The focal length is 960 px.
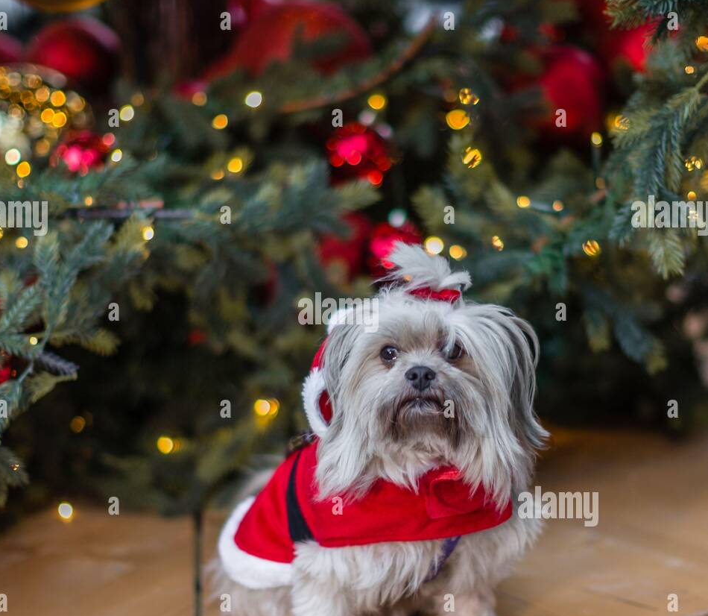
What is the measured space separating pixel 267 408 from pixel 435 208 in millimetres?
630

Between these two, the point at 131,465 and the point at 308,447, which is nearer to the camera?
the point at 308,447

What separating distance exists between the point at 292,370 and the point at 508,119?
803mm

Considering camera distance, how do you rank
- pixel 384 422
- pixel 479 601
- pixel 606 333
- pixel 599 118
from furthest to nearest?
pixel 599 118 → pixel 606 333 → pixel 479 601 → pixel 384 422

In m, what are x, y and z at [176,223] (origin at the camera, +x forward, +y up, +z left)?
(2.01, 0.18, 0.37)

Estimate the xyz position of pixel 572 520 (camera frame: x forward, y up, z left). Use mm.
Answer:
(2242, -499, -513)

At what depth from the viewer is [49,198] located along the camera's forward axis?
6.11 feet

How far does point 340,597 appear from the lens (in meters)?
1.55

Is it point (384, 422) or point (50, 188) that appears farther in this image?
point (50, 188)

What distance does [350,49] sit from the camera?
8.24ft

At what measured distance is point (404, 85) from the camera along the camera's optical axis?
237cm

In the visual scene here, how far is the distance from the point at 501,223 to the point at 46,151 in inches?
43.3

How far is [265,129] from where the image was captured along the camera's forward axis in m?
2.39

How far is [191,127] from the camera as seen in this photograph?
2.30m

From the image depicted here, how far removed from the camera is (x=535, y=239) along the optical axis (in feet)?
6.67

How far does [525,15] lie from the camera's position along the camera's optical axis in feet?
7.56

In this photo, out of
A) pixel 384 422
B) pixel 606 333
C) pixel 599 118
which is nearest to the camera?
pixel 384 422

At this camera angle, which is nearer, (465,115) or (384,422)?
(384,422)

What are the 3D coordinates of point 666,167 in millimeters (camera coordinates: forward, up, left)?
(1631, 235, -524)

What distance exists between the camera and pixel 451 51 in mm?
2368

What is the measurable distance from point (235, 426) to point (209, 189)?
0.57 metres

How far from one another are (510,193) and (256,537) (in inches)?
37.2
